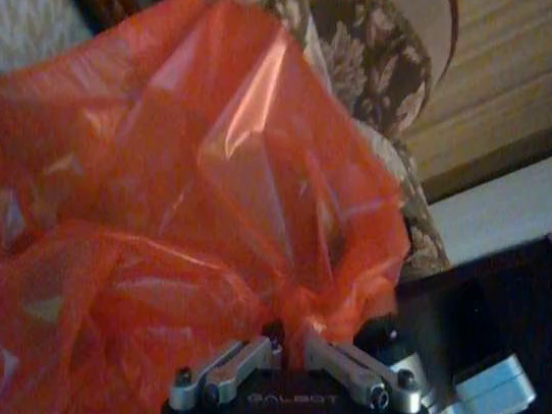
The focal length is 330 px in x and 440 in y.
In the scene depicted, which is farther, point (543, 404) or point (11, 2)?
point (11, 2)

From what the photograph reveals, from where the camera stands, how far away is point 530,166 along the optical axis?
2749mm

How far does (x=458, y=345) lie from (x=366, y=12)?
3.413 ft

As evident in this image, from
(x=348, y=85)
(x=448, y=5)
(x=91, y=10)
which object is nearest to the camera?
(x=91, y=10)

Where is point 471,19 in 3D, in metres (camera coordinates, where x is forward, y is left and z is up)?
(2.334, -1.333, 0.960)

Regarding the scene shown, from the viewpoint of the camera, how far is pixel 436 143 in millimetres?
2954

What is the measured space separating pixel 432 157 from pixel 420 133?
27.8cm

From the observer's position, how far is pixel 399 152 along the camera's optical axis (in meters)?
1.620

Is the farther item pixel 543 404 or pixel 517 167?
pixel 517 167

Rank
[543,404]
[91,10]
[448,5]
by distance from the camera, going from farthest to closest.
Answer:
[448,5], [91,10], [543,404]

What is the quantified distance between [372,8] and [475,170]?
2.308 metres

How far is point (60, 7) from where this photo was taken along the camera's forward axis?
27.23 inches

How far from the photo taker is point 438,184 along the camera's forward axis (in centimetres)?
318.9

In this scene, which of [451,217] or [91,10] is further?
[451,217]

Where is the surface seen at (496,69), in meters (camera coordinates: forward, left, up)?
(2.559, -1.656, 0.773)

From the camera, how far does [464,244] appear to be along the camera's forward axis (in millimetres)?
2676

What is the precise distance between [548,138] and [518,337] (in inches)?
121.96

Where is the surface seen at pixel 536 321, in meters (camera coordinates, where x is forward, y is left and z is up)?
(0.544, -0.423, -0.141)

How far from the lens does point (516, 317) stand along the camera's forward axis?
0.559 meters

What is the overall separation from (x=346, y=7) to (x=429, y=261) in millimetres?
770

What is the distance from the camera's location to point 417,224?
50.72 inches

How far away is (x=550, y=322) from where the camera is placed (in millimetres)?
535

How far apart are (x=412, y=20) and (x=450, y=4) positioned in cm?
23.0
